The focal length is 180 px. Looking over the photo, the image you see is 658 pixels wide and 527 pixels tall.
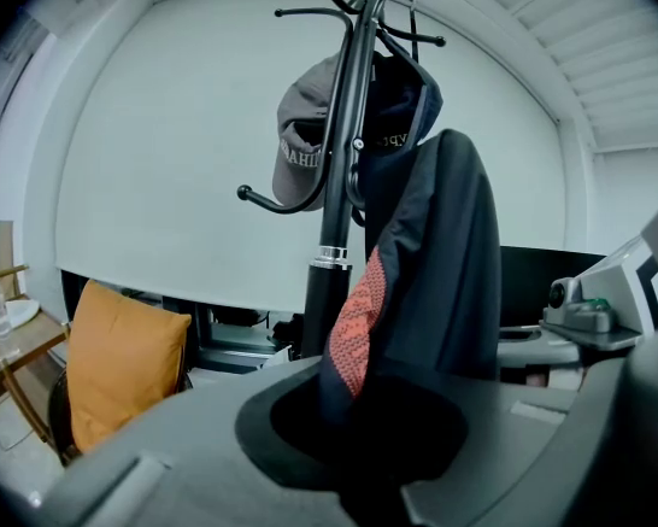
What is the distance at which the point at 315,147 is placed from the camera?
0.21m

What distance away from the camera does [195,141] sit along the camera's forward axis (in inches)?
18.77

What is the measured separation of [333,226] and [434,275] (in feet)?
0.40

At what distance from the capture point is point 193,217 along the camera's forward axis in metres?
0.51

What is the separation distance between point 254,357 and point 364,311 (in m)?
0.87

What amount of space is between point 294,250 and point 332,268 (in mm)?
380

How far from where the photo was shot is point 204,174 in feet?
1.63

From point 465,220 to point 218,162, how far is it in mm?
666

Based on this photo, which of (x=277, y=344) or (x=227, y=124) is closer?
(x=227, y=124)

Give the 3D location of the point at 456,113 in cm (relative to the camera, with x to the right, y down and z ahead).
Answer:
(54.3, -67.3, 55.7)

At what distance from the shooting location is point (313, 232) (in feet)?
1.83

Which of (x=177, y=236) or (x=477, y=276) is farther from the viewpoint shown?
(x=177, y=236)

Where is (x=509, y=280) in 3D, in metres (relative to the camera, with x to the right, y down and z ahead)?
(0.429, 0.039, 0.316)

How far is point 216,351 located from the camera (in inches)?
29.69

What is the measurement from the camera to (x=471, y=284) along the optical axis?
0.282 ft

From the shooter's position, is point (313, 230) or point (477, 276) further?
point (313, 230)

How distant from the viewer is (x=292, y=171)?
0.870 ft

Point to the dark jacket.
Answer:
(441,262)
